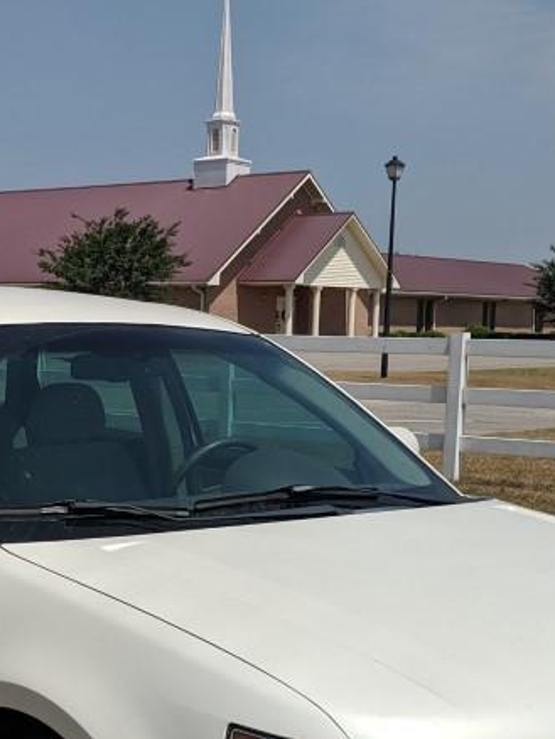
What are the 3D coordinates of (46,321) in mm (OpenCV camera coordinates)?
(-627, -132, 4116)

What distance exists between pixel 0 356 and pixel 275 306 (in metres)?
52.0

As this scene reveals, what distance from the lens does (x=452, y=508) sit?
3943 millimetres

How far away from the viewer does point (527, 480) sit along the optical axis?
1353cm

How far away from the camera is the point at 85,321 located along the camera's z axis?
422cm

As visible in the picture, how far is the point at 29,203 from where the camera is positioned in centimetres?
5773

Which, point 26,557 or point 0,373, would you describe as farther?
point 0,373

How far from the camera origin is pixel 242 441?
4001mm

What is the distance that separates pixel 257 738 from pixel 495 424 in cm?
1811

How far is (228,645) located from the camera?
2.68m

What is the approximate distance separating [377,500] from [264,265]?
1988 inches

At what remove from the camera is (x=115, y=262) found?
127 feet

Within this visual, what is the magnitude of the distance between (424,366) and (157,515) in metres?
43.7

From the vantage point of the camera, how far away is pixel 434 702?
254cm

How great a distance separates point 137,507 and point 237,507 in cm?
26

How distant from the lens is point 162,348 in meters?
4.29

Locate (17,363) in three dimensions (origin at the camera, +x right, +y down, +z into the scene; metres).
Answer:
(-0.66, -0.02, 3.85)

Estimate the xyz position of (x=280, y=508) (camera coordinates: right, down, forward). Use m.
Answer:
(0.01, 0.34, 3.66)

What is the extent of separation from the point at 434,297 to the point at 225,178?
994 inches
